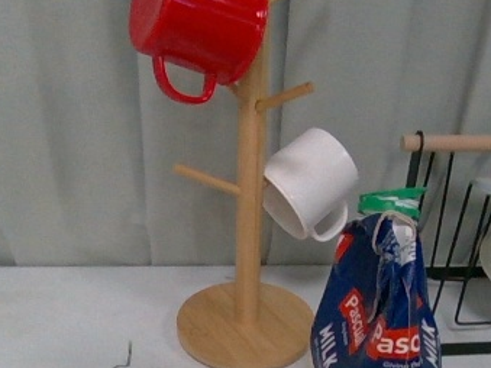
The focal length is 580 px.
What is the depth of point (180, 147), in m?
0.513
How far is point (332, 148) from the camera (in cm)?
45.7
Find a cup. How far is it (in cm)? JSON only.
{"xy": [310, 177], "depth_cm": 44.8}
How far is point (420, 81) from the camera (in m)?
0.506
